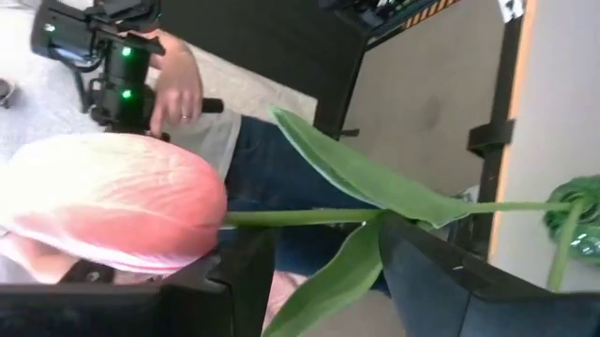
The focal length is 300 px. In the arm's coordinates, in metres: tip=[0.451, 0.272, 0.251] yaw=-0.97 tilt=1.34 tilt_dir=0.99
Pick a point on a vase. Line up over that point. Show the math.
Vase: at (581, 211)
Spot straight below the gripper: (330, 222)
Gap right in the image ≈ 0.034 m
Gap up in the image ≈ 0.052 m
Image right, in the arm's axes = (cos(yaw), sin(yaw)) = (cos(-0.97), sin(-0.97)) = (0.565, -0.825)
Image up, in the arm's axes = (-sin(yaw), cos(yaw)) = (0.825, 0.565)
Move = gap right · image right + gap up · image up = 0.034 · (0.565, -0.825) + 0.052 · (0.825, 0.565) = (0.062, 0.001) m
New position = tip + move = (0.451, 0.272) + (0.062, 0.001) = (0.513, 0.273) m
Length of the move = √(0.062² + 0.001²) = 0.062 m
Lined up to begin with (within 0.02 m)? 0.062 ≥ 0.02, so no
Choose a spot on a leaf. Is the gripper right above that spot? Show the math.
Leaf: at (328, 280)
Spot straight below the gripper: (330, 222)
Gap right in the image ≈ -0.013 m
Gap up in the image ≈ -0.015 m
Image right, in the arm's axes = (cos(yaw), sin(yaw)) = (cos(-0.97), sin(-0.97)) = (0.565, -0.825)
Image up, in the arm's axes = (-sin(yaw), cos(yaw)) = (0.825, 0.565)
Move = gap right · image right + gap up · image up = -0.013 · (0.565, -0.825) + (-0.015) · (0.825, 0.565) = (-0.020, 0.002) m
New position = tip + move = (0.451, 0.272) + (-0.020, 0.002) = (0.431, 0.274) m
Length of the move = √((-0.020)² + 0.002²) = 0.02010 m
Lined up (within 0.02 m)? 0.02010 ≥ 0.02, so no
